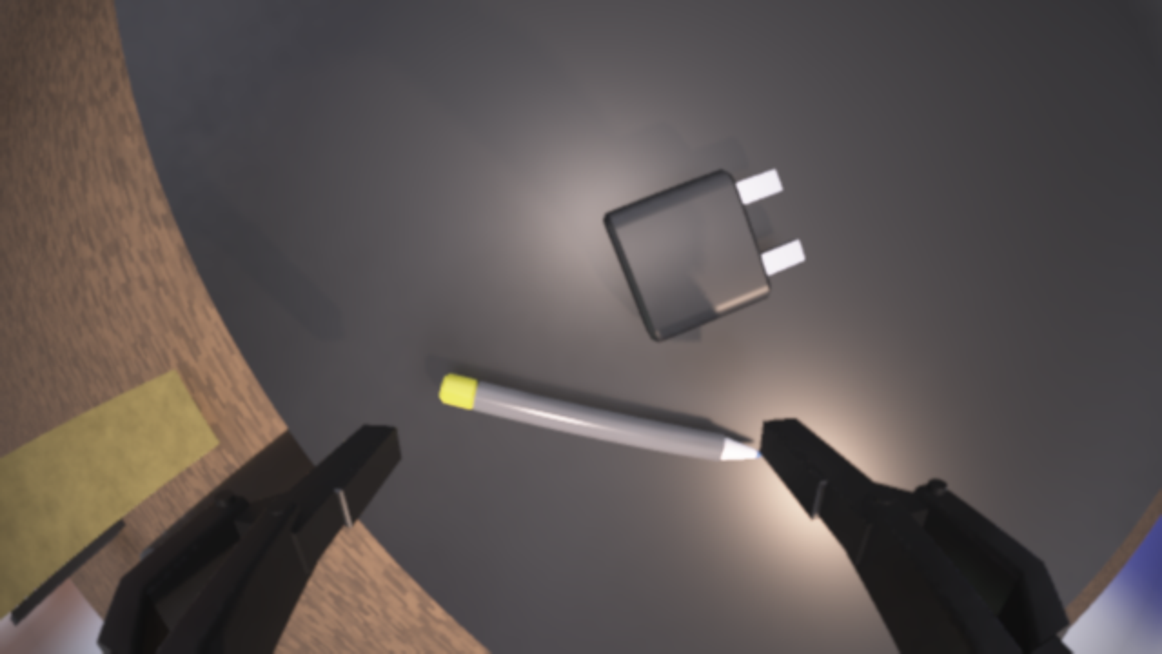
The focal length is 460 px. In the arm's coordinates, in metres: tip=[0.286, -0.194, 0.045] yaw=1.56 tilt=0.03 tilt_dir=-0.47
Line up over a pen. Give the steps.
Pen: at (590, 420)
Where the gripper would land: (580, 408)
Gap right in the picture ~ 0.003 m
Gap up in the picture ~ -0.003 m
Picture right, in the arm's axes = (cos(yaw), sin(yaw)) = (cos(1.56), sin(1.56)) = (0.011, 1.000)
Picture up, in the arm's axes = (-sin(yaw), cos(yaw)) = (-1.000, 0.011)
Move = gap right * picture right + gap up * picture up = 0.003 * (0.011, 1.000) + (-0.003) * (-1.000, 0.011) = (0.003, 0.003) m
Goal = tip + move = (0.286, -0.194) + (0.003, 0.003) = (0.289, -0.191) m
Distance to move = sqrt(0.003**2 + 0.003**2) = 0.004 m
Already lined up (within 0.02 m)? 0.004 < 0.02, so yes
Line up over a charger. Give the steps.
Charger: at (696, 251)
Where the gripper would land: (580, 408)
Gap right in the picture ~ 0.030 m
Gap up in the picture ~ 0.049 m
Picture right, in the arm's axes = (cos(yaw), sin(yaw)) = (cos(1.56), sin(1.56)) = (0.011, 1.000)
Picture up, in the arm's axes = (-sin(yaw), cos(yaw)) = (-1.000, 0.011)
Move = gap right * picture right + gap up * picture up = 0.030 * (0.011, 1.000) + 0.049 * (-1.000, 0.011) = (-0.049, 0.031) m
Goal = tip + move = (0.286, -0.194) + (-0.049, 0.031) = (0.237, -0.163) m
Distance to move = sqrt((-0.049)**2 + 0.031**2) = 0.058 m
Already lined up (within 0.02 m)? 0.058 >= 0.02, so no
